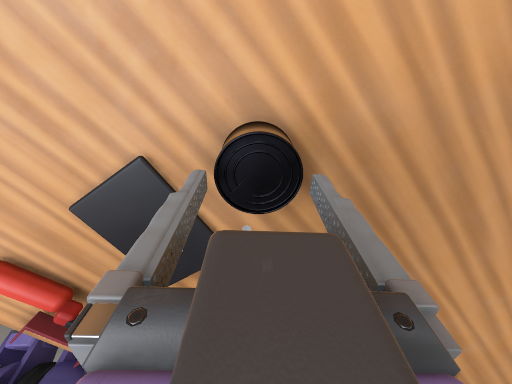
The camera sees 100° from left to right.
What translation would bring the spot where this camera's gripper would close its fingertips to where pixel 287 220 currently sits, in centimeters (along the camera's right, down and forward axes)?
(3.4, 4.1, 7.9)

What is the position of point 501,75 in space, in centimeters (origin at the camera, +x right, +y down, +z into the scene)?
(20.5, -9.7, 18.0)

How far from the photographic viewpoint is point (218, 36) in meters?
0.166

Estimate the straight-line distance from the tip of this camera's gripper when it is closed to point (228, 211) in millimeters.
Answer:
85

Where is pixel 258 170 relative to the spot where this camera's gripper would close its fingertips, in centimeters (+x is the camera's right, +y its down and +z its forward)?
(0.0, -0.9, 0.5)

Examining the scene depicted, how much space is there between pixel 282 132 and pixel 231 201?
0.076 metres

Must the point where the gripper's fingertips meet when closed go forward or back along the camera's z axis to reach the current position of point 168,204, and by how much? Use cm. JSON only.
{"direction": "back", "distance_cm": 5.1}

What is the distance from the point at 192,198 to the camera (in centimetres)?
12.7

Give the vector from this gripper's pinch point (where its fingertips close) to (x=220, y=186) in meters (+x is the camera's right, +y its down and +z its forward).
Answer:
(-0.032, 0.003, 0.012)

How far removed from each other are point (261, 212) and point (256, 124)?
76mm

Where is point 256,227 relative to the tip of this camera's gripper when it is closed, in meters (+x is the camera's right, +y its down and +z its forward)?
(-0.002, 0.049, 0.083)

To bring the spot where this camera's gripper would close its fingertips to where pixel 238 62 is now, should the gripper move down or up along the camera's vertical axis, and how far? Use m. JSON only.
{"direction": "up", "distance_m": 0.096}

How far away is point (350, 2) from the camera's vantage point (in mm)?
157

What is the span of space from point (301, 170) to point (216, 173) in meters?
0.067

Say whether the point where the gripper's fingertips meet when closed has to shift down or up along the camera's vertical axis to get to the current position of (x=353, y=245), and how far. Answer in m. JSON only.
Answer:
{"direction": "down", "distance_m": 0.032}

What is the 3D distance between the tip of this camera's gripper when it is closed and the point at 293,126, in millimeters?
68

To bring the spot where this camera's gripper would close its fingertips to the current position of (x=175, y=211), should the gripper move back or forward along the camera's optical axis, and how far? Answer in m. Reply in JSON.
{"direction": "back", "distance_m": 0.057}

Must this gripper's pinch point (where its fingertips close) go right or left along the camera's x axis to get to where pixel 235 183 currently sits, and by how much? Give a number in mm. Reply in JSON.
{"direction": "left", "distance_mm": 19}

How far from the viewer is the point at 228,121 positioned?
0.195m

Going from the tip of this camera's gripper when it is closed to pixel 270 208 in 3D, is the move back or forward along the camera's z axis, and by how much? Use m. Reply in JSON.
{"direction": "forward", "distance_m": 0.022}
